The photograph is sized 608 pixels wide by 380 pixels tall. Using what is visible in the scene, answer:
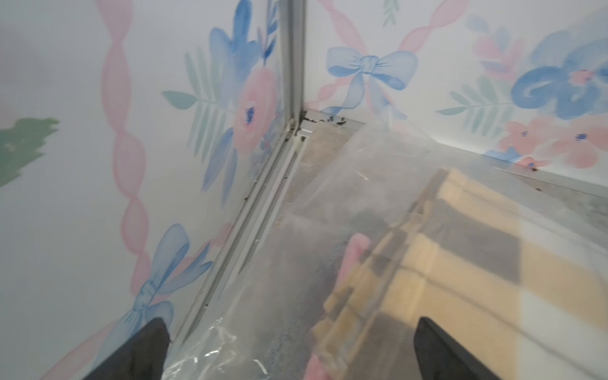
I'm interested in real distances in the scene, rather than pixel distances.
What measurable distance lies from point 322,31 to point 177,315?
43.7 cm

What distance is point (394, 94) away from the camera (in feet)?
1.460

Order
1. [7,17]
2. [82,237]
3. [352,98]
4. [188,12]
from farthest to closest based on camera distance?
[352,98], [188,12], [82,237], [7,17]

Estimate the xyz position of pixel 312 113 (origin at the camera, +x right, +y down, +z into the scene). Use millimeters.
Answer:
(15, -143, 511)

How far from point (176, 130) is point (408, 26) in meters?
0.340

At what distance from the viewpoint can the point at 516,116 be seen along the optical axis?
16.01 inches

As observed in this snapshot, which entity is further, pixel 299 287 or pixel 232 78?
pixel 299 287

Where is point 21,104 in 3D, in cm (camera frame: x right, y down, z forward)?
(-13.3, -3.8, 11.3)

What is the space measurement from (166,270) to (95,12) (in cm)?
22.4

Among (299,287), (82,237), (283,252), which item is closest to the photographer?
(82,237)

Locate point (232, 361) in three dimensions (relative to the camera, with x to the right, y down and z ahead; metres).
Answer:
(-0.080, 0.178, 0.289)

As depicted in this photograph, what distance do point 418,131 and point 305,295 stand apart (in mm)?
341

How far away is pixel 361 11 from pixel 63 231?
0.412 meters

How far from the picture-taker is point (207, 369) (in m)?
0.287

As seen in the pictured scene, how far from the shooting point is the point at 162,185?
0.740 feet

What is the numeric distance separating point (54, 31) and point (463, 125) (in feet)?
1.674

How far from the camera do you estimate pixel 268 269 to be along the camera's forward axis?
0.341 metres

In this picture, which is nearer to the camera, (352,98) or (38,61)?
(38,61)

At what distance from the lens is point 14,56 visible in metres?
0.106

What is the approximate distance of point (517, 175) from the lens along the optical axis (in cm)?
43.3

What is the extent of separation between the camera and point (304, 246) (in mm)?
357

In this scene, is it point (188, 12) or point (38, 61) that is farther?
point (188, 12)

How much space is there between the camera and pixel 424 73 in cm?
40.4
